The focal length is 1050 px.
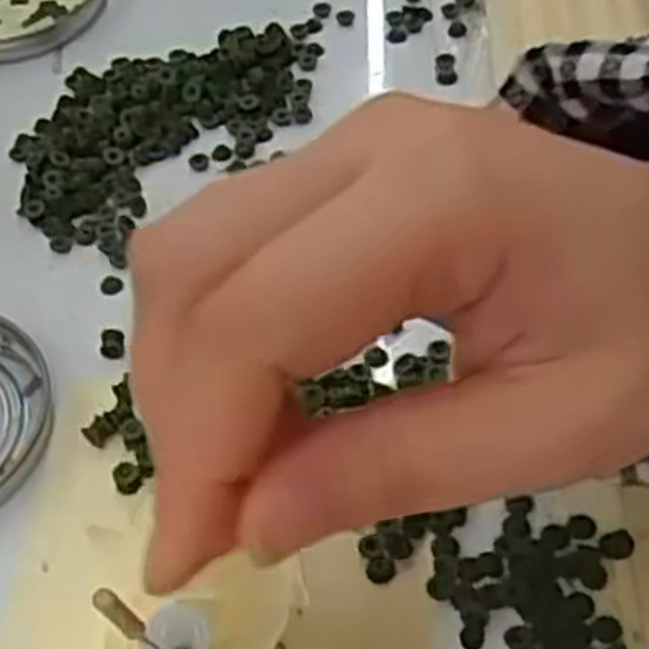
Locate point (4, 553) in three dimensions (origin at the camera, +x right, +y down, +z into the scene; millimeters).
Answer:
(-86, 61, 273)

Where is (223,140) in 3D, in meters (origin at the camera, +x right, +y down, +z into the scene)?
(-0.036, -0.063, 0.379)

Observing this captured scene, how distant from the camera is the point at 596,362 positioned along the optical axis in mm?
172

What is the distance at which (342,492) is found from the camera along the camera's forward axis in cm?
16.3

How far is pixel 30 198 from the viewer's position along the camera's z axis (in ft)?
1.182

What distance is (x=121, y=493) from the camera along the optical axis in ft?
0.933

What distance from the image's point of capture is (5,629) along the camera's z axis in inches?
10.22

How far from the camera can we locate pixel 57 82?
411 mm

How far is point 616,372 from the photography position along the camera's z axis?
17.2cm

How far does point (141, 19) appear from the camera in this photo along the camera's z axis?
44.0 centimetres

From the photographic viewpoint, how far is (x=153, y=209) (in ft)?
1.183

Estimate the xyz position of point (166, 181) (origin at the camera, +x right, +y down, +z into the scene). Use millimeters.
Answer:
(-54, -47, 366)
